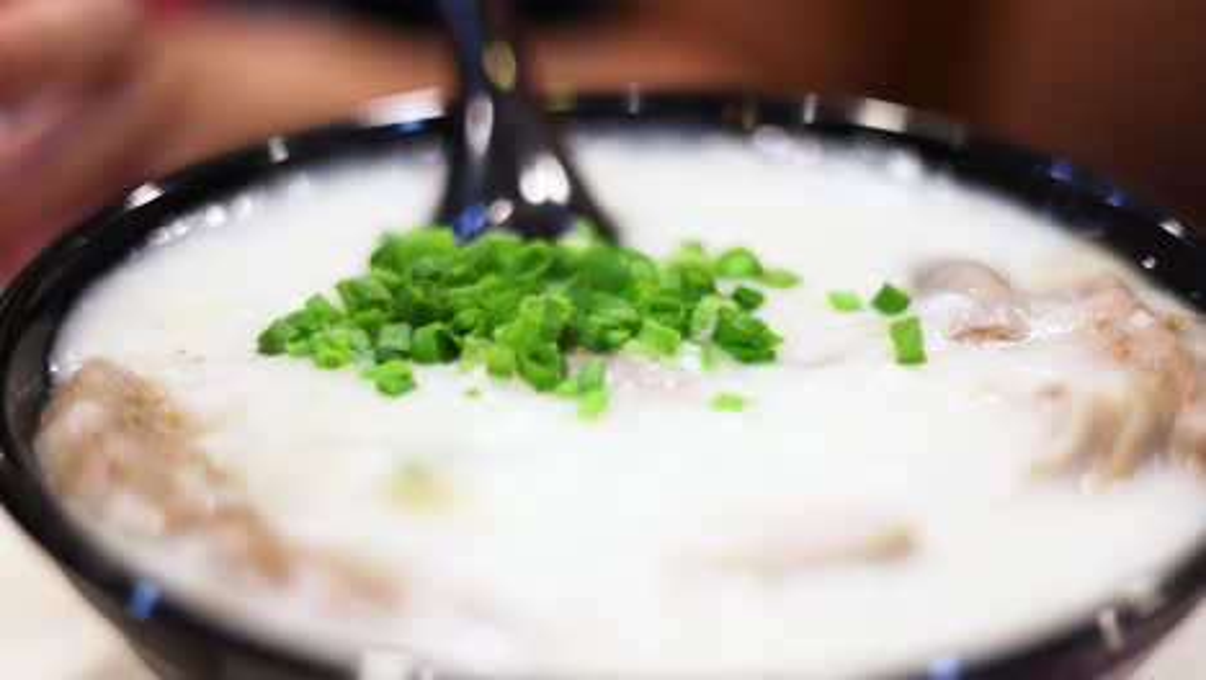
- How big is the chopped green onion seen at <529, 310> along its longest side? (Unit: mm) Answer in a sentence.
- Tip to tip, the chopped green onion seen at <529, 310> measures about 72 mm.
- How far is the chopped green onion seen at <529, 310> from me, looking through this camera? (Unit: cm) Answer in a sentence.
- The chopped green onion seen at <529, 310> is at a depth of 27.8 cm.
